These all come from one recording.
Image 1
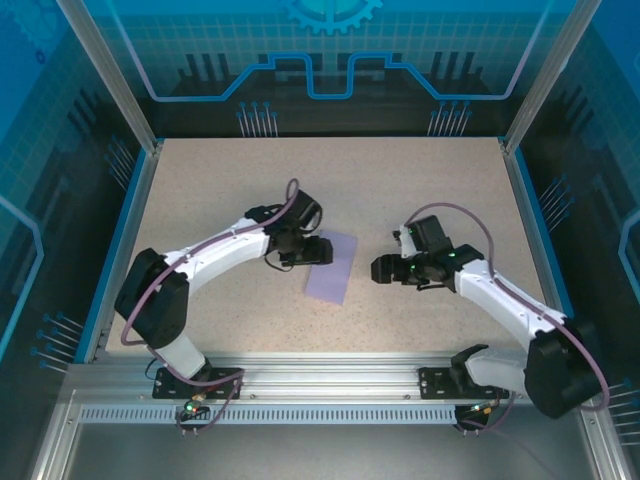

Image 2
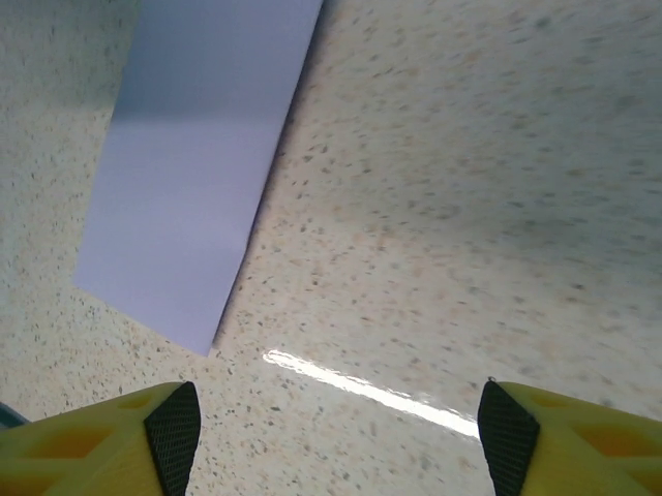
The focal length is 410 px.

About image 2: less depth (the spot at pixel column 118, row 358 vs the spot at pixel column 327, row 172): The spot at pixel column 327, row 172.
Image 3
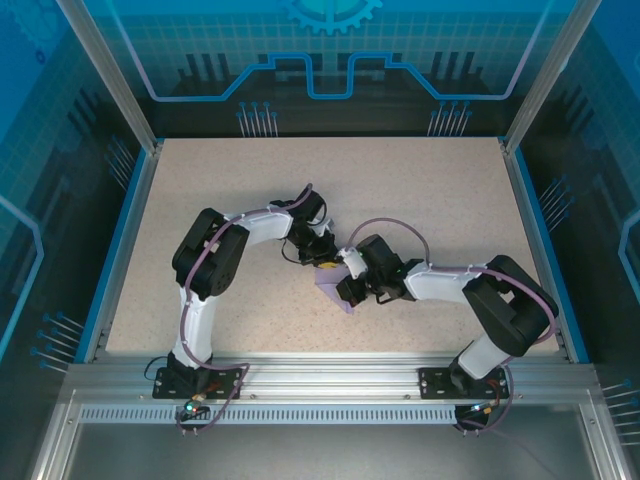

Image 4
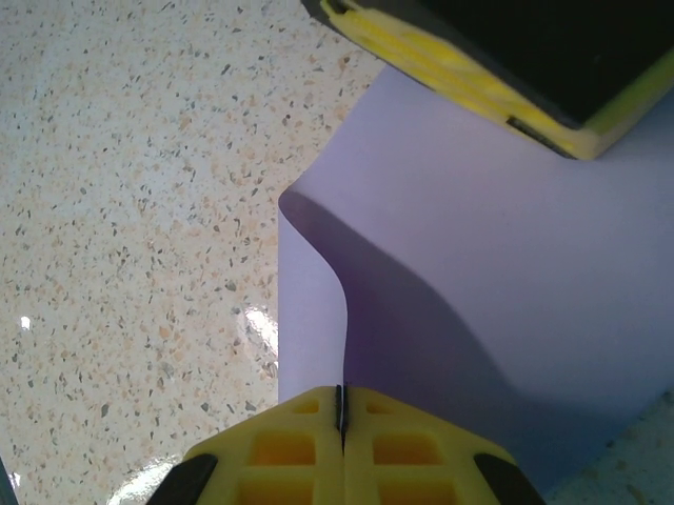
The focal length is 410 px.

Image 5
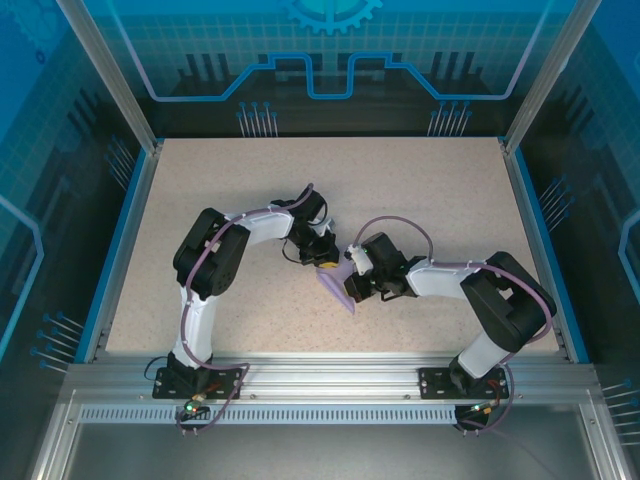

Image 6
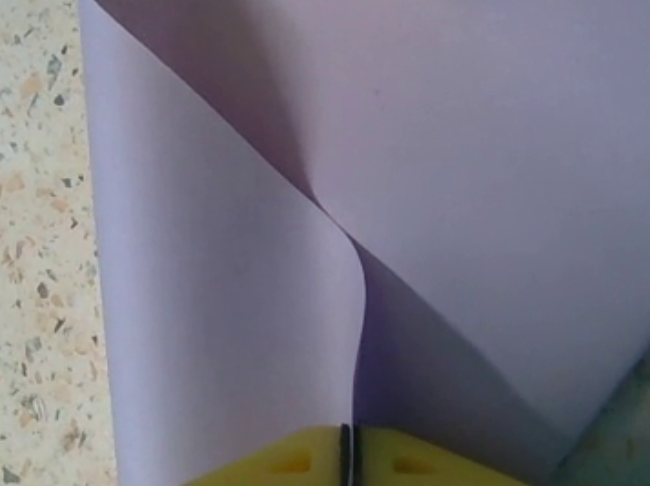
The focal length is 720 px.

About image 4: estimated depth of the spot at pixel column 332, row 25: 0.08 m.
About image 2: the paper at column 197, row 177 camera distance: 0.23 m.
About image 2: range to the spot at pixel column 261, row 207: 0.21 m.
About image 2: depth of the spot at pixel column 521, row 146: 0.16 m.
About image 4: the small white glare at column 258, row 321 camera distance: 0.13 m.
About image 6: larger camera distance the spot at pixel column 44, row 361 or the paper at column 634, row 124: The spot at pixel column 44, row 361.
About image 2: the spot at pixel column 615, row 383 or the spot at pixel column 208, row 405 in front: The spot at pixel column 615, row 383.
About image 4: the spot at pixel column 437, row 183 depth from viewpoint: 0.11 m.
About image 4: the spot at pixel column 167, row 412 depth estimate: 0.14 m.
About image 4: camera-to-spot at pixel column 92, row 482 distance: 0.15 m.
